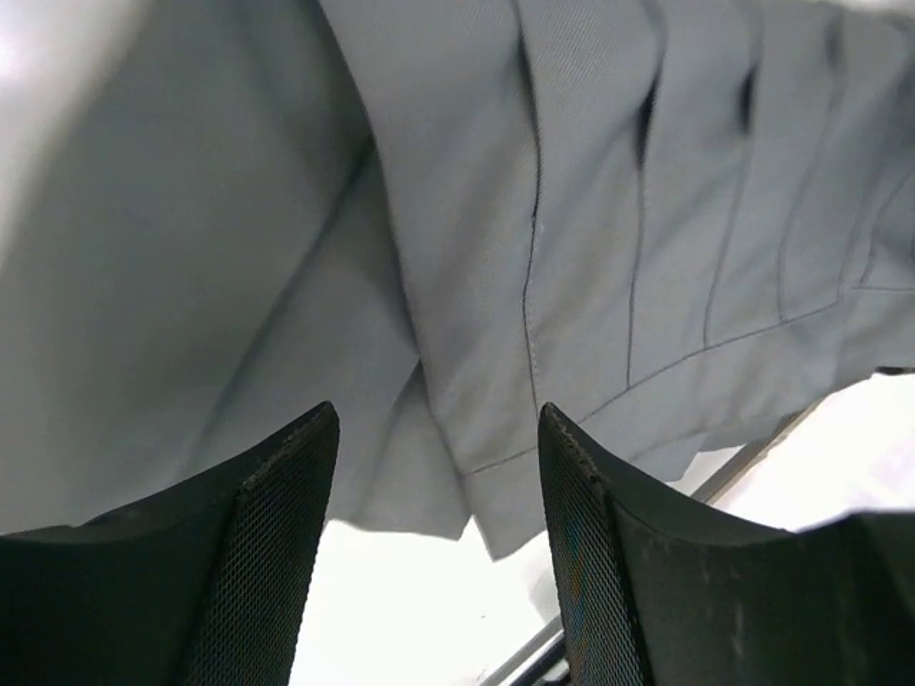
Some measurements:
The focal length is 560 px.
How far is the clothing at column 439, row 217 from the end effector fingertips? Roughly is fine. Reply in plain English.
Around 51 mm to the clothing at column 439, row 217.
